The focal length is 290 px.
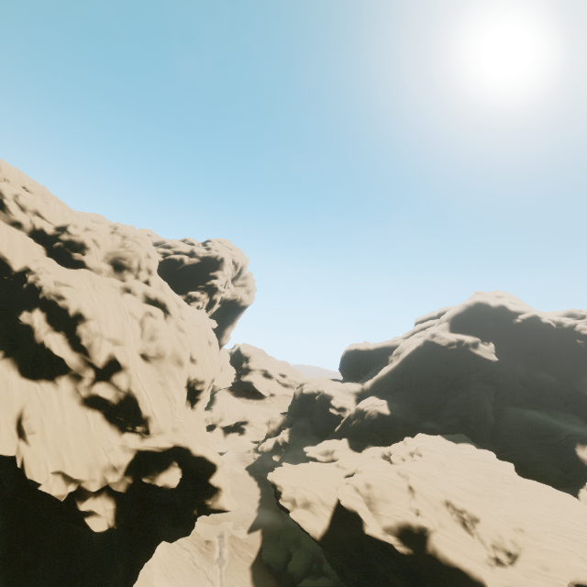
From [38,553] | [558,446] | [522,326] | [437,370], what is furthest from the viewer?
[522,326]

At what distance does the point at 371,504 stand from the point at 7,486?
30.1m

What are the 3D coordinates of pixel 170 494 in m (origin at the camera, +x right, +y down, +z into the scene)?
(-9.83, 16.04, 23.39)

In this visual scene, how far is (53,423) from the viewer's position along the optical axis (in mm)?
22188

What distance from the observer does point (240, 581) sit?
39.8 m

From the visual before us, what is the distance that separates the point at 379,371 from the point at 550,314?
141 feet

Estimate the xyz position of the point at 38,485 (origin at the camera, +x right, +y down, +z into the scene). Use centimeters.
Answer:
(-1661, 1254, 1916)

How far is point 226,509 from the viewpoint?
25406 millimetres

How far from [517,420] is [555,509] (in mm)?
21780

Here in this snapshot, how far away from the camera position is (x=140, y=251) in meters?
41.2

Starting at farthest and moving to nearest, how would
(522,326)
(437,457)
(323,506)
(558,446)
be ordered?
(522,326), (558,446), (437,457), (323,506)

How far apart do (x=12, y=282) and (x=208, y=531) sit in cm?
4389

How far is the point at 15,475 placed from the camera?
19062 millimetres

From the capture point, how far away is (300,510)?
3169 centimetres

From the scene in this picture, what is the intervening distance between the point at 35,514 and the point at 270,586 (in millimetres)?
33776

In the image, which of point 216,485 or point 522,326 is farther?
point 522,326

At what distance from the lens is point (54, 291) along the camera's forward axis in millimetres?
29250

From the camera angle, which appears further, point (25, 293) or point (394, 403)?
point (394, 403)

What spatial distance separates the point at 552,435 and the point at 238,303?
2435 inches

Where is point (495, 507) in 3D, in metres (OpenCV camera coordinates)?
(21.36, 22.62, 31.00)

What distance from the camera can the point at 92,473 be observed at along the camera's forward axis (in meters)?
21.3

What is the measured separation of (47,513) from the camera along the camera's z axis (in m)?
19.8

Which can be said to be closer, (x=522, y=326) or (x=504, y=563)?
(x=504, y=563)
